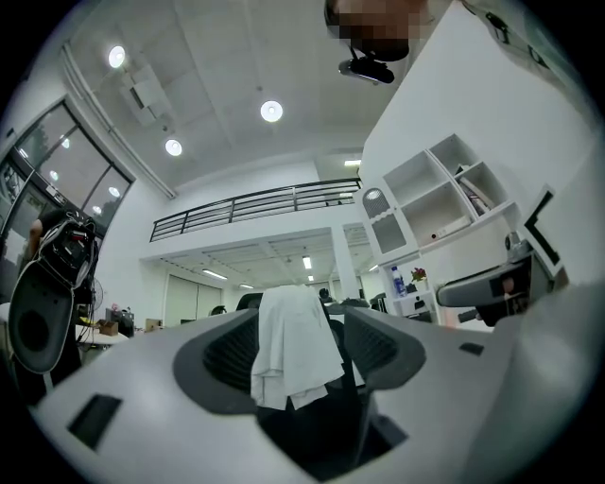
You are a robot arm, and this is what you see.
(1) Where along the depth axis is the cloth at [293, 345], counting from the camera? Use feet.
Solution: 1.2
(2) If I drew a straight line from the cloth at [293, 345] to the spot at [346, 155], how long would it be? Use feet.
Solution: 15.8
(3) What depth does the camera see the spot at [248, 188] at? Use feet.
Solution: 11.5
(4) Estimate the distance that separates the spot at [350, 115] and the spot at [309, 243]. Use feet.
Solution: 12.7
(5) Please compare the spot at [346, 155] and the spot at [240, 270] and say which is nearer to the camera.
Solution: spot at [346, 155]
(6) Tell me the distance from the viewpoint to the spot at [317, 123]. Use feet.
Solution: 11.2
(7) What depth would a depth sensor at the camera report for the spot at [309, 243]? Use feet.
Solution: 11.9
